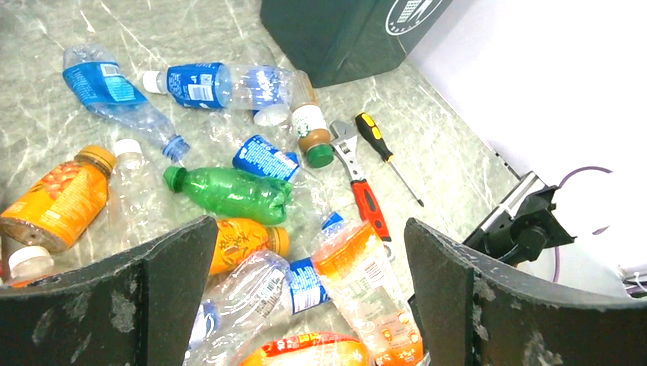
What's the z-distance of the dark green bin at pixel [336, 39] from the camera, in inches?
20 inches.
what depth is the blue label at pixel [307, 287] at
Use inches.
Estimated at 14 inches.
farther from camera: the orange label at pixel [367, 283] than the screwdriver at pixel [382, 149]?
Nope
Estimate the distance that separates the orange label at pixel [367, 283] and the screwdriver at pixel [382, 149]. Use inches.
That's roughly 11 inches.
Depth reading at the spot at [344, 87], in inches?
I'd say 26 inches.
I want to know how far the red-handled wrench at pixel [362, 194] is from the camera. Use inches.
I'd say 20 inches.
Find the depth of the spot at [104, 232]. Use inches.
The spot at [104, 232] sits about 15 inches away.
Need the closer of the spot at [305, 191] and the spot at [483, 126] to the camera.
The spot at [305, 191], by the look of it.
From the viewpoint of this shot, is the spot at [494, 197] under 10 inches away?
Nope
